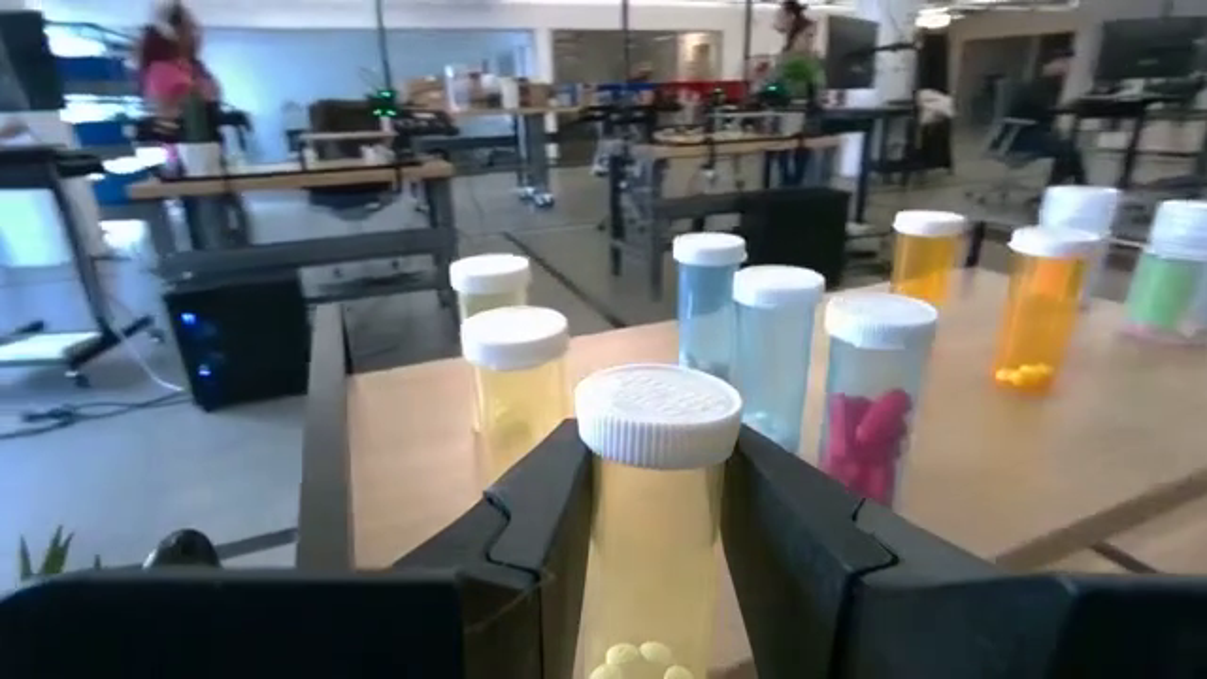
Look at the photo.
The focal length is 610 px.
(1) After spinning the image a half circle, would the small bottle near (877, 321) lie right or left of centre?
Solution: left
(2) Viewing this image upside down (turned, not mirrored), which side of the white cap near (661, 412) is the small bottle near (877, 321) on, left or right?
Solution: left
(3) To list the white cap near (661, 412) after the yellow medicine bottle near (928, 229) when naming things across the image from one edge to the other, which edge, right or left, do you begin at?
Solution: right
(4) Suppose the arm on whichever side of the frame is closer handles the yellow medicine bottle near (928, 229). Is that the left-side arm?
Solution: no
